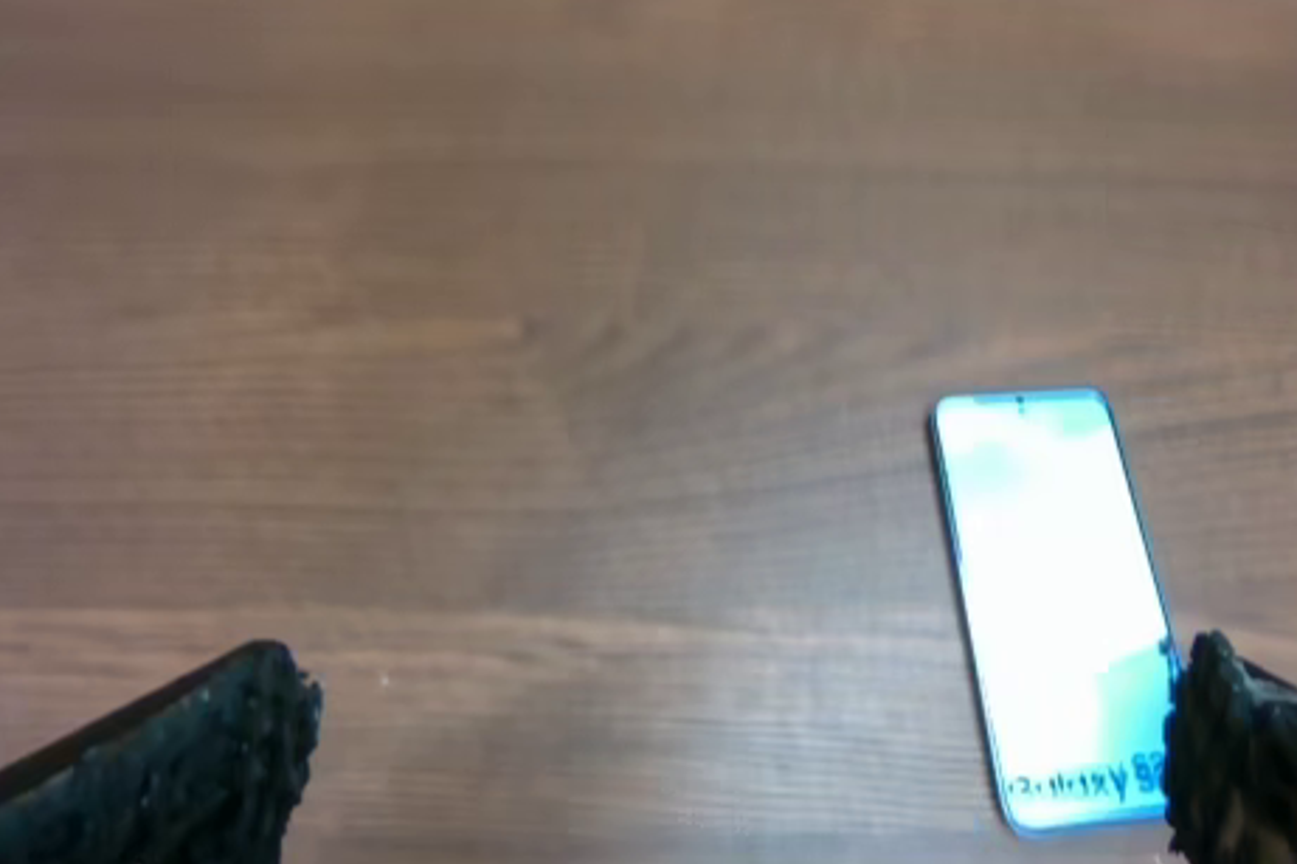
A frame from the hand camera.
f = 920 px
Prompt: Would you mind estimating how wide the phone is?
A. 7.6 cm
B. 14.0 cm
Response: A. 7.6 cm

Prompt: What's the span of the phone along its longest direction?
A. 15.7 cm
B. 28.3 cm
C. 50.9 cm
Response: A. 15.7 cm

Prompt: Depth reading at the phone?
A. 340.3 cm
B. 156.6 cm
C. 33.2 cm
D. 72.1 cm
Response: C. 33.2 cm

